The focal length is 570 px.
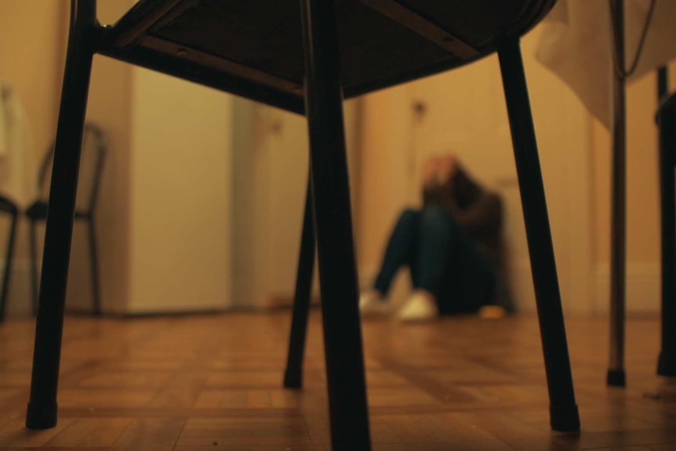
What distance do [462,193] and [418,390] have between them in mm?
2043

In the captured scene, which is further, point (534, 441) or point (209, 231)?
point (209, 231)

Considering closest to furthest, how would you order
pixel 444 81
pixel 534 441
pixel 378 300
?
pixel 534 441 → pixel 378 300 → pixel 444 81

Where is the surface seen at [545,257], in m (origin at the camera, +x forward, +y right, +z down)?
(0.50, 0.18, 0.03)

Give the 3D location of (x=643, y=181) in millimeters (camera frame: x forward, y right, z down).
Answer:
(2449, 1307, -188)

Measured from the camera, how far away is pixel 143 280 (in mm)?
2240

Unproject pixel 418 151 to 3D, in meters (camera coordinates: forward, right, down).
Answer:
(2.93, 0.41, -0.38)

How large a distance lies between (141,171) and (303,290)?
1765 mm

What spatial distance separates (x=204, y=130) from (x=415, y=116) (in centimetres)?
109

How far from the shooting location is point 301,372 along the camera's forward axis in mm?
749

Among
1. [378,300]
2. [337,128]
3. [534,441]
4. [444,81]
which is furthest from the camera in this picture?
[444,81]

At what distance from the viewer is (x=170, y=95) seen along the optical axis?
7.66 ft

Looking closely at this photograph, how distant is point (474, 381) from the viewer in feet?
2.64

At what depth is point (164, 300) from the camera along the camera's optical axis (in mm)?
2289

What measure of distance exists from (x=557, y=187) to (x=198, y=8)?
2.37 metres

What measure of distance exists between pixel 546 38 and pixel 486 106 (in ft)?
6.74

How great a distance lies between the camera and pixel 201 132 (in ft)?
8.10

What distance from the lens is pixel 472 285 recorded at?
241cm

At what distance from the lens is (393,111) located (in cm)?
296

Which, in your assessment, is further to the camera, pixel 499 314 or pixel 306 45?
pixel 499 314

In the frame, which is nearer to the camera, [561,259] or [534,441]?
[534,441]

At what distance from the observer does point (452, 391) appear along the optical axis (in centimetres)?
73

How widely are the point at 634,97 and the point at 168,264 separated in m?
2.11
